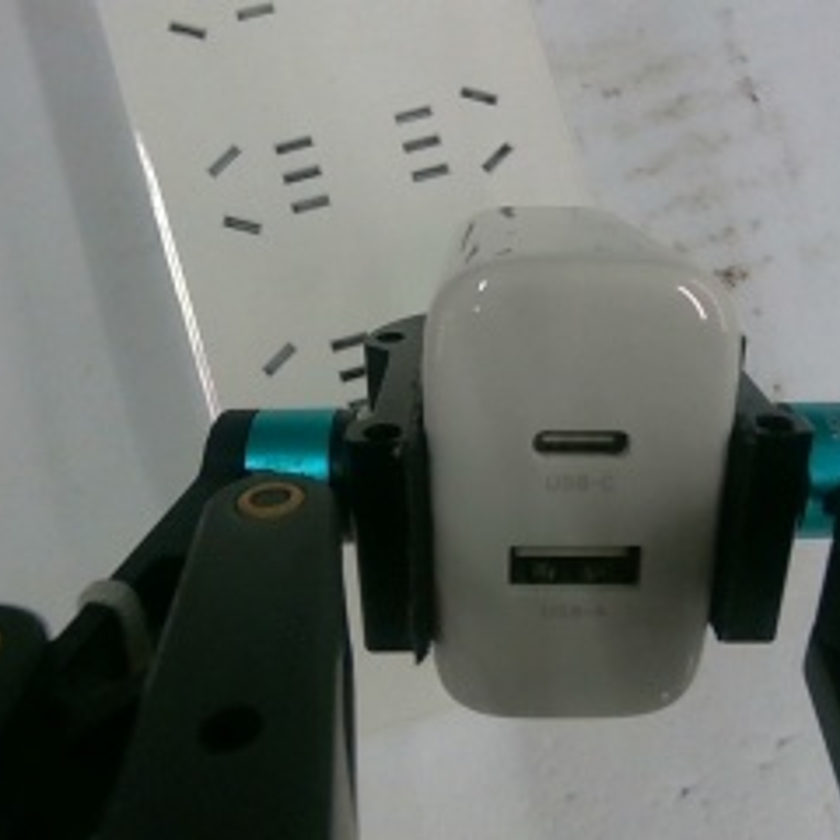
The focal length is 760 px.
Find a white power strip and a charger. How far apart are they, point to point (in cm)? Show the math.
White power strip: pixel (344, 120), depth: about 15.6 cm
Charger: pixel (582, 330), depth: about 7.6 cm
Offset across the image: about 6.5 cm
Depth offset = 15.6 - 7.6 = 8.0 cm
Total distance = sqrt(offset across the image^2 + depth offset^2) = sqrt(6.5^2 + 8.0^2) = 10.3 cm
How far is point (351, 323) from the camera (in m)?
0.153
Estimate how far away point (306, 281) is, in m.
0.153
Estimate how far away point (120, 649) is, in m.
0.067
